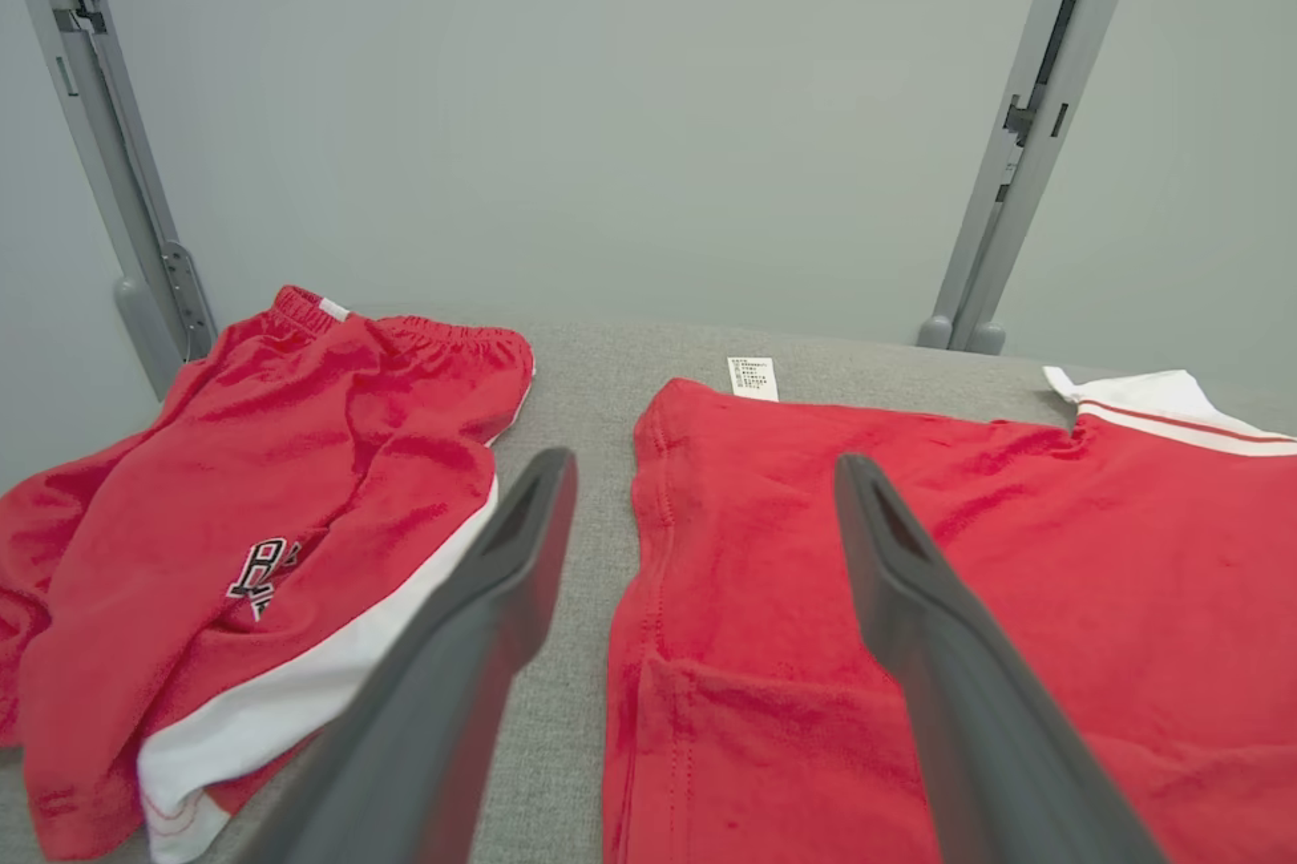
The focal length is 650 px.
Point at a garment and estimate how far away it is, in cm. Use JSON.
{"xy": [215, 561], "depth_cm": 20.9}
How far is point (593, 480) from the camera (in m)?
0.30
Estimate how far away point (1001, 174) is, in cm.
73.1
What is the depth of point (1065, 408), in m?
0.40
